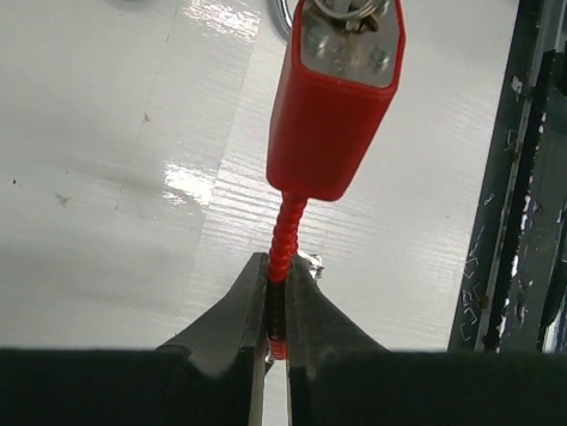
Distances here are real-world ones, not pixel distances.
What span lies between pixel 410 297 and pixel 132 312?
7.12 inches

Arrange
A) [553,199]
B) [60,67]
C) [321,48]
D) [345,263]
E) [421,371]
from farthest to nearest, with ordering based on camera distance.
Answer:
[553,199]
[345,263]
[60,67]
[321,48]
[421,371]

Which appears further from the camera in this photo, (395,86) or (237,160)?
(237,160)

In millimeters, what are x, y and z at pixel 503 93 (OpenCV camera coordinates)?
(175, -95, 366)

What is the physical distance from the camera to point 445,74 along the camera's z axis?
327 millimetres

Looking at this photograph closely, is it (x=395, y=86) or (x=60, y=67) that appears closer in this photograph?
(x=395, y=86)

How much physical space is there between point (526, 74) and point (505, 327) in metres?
0.206

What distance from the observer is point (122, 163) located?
0.250 meters

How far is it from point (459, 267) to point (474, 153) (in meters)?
0.083

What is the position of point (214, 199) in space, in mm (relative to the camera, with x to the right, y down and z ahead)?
(-40, -8, 268)

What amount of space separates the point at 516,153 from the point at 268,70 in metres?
0.222

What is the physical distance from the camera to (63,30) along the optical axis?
9.41 inches

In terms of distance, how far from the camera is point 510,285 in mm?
349

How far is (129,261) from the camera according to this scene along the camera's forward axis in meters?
0.252

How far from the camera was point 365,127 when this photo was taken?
7.6 centimetres

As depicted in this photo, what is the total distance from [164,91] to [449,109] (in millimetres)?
197

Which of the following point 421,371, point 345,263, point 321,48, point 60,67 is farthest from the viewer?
point 345,263

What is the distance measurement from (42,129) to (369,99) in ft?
0.706

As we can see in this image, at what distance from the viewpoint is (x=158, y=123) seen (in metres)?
0.257

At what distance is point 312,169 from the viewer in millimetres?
86

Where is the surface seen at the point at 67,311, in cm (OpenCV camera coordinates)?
(-11.2, 5.1, 24.1)

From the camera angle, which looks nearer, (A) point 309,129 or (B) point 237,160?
(A) point 309,129

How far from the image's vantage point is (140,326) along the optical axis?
0.254 metres
